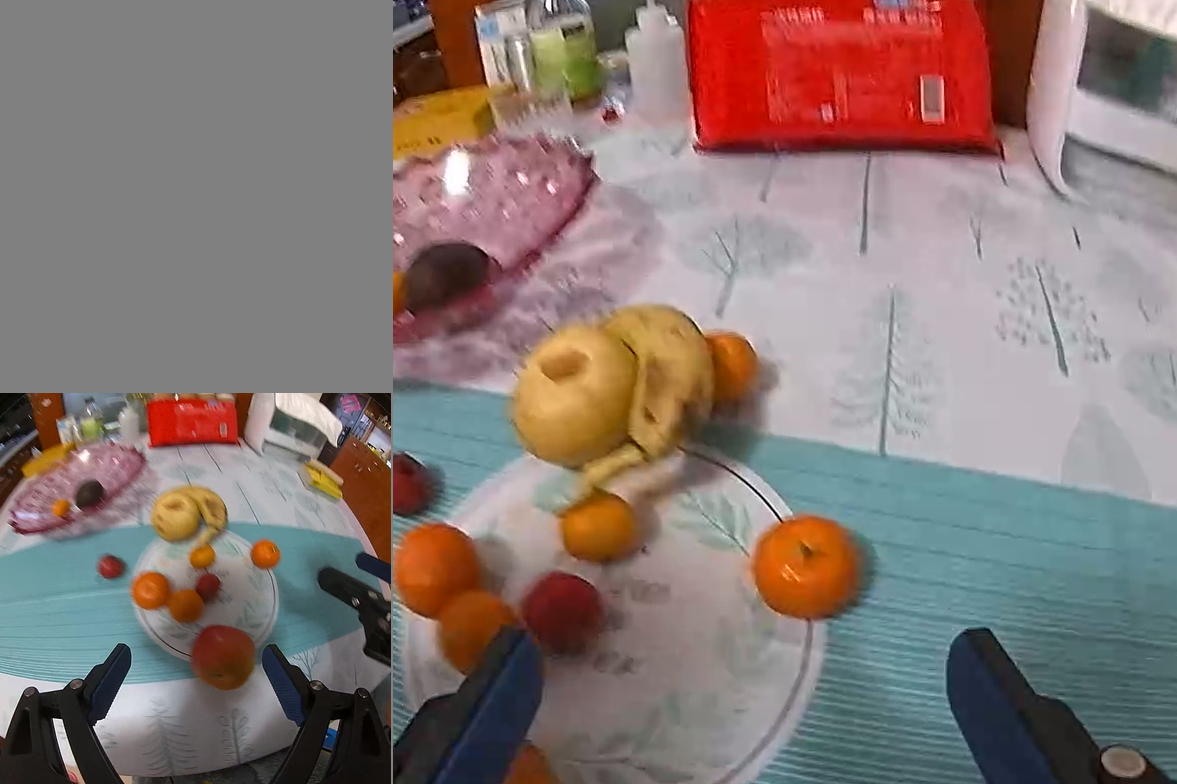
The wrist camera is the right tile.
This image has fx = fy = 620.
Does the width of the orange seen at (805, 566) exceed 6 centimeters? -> No
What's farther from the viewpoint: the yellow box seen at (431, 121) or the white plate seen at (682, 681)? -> The yellow box
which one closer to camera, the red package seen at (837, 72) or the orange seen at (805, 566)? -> The orange
